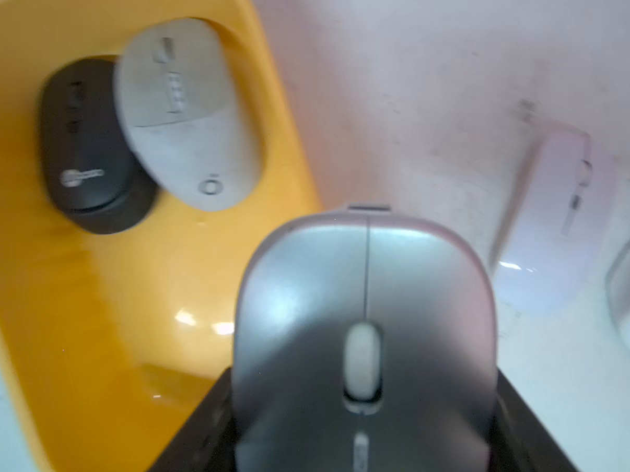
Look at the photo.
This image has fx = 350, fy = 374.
the white mouse at column 183, row 115 grasp width: 6 centimeters
the white mouse at column 183, row 115 depth (from camera): 19 centimeters
farthest of the grey mouse at column 364, row 376 and the black mouse at column 100, row 186: the black mouse
